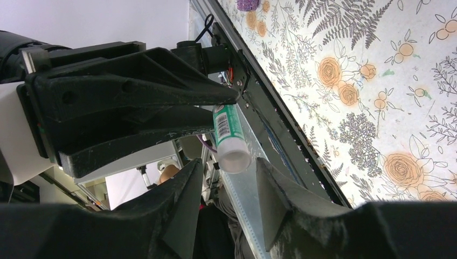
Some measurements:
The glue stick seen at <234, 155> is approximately 1.8 centimetres in width.
